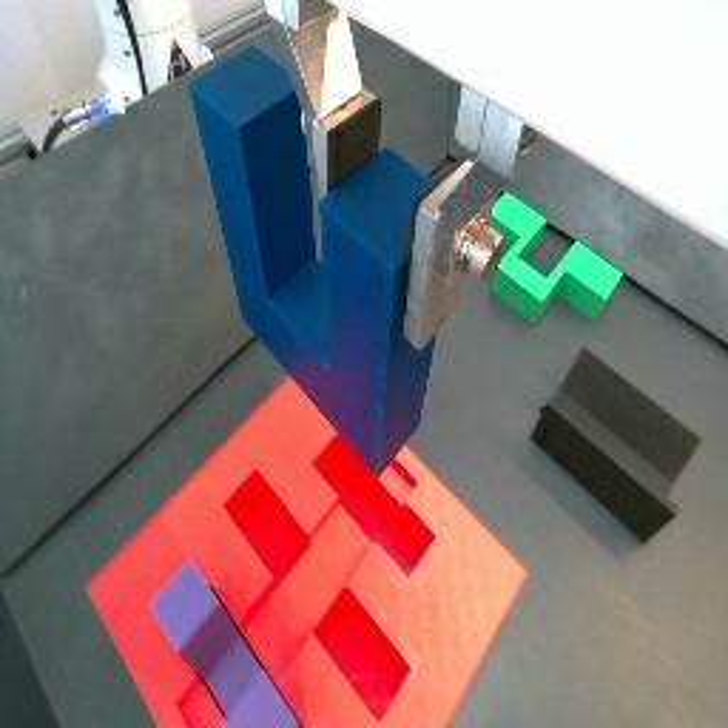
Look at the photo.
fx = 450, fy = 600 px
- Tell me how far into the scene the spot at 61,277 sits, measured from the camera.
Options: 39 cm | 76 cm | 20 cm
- 39 cm
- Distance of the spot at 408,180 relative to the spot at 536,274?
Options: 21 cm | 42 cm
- 42 cm
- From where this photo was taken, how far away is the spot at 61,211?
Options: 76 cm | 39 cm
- 39 cm
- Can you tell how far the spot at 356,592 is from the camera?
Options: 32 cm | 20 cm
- 32 cm
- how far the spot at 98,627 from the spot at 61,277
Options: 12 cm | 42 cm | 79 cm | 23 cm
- 23 cm
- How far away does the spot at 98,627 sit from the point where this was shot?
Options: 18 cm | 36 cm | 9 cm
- 36 cm
